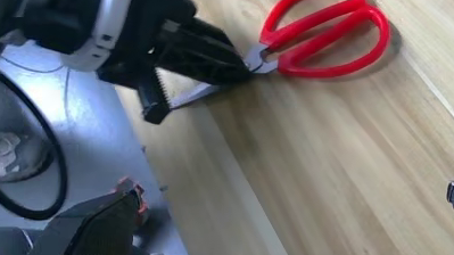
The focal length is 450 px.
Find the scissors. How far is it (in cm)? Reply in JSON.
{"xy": [274, 38], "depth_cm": 31.9}
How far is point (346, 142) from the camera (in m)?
0.292
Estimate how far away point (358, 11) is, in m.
0.318
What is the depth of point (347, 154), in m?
0.288
